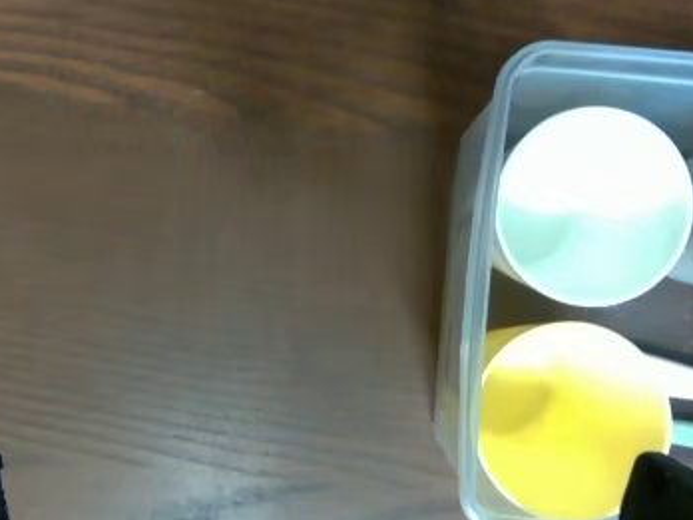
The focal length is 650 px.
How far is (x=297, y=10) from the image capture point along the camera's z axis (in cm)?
32.9

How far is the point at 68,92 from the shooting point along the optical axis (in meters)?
0.317

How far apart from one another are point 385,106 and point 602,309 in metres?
0.152

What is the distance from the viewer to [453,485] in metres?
0.332

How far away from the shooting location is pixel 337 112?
13.00 inches

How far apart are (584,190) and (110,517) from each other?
267mm

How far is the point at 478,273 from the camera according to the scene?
24.1cm

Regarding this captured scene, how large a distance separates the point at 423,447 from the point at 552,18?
23.1cm

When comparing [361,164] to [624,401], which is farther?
[361,164]

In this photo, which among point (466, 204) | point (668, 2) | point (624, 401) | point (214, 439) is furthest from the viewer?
point (668, 2)

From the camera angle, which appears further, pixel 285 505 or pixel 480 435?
pixel 285 505

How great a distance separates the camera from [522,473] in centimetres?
25.1

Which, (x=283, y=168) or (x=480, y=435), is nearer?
(x=480, y=435)

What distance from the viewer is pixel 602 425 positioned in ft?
0.844

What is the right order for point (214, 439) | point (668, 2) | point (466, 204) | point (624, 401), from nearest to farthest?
point (624, 401) → point (466, 204) → point (214, 439) → point (668, 2)

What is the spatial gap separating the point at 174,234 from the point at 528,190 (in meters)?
0.171

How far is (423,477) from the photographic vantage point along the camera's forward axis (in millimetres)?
330

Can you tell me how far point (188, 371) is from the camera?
1.050 ft

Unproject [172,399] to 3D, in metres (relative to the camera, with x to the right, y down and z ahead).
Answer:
(-0.088, 0.070, 0.319)

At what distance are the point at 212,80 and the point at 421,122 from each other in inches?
4.28

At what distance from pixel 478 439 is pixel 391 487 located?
94 mm

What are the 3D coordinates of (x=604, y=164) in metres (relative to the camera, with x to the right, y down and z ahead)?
(0.097, -0.036, 0.251)

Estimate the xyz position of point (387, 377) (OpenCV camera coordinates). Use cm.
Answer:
(2.0, 5.9, 33.0)
